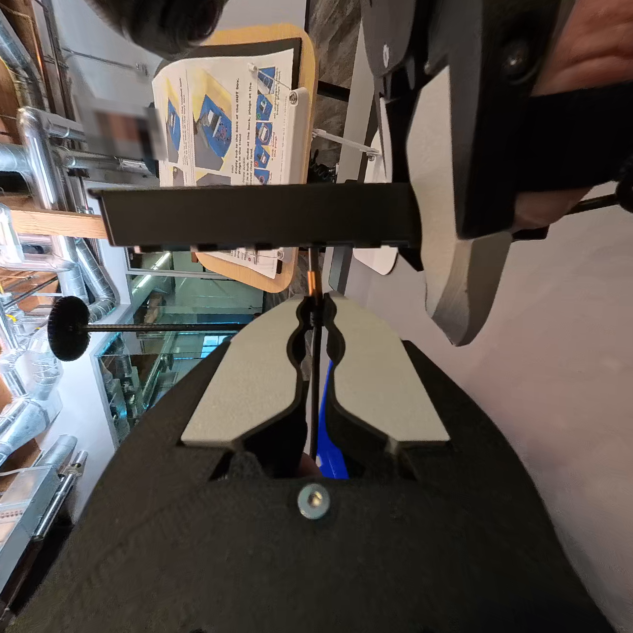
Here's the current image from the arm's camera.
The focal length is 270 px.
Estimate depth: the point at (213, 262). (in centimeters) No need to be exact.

I'd say 51cm.

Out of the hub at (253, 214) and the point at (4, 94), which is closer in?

It looks like the hub at (253, 214) is nearer.

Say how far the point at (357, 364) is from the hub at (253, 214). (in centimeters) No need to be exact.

Best guess: 6cm.

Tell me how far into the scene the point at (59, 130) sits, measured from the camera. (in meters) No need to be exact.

It's about 2.44m away.

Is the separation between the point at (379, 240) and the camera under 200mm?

Yes.

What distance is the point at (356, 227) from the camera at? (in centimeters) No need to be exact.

Around 10cm.

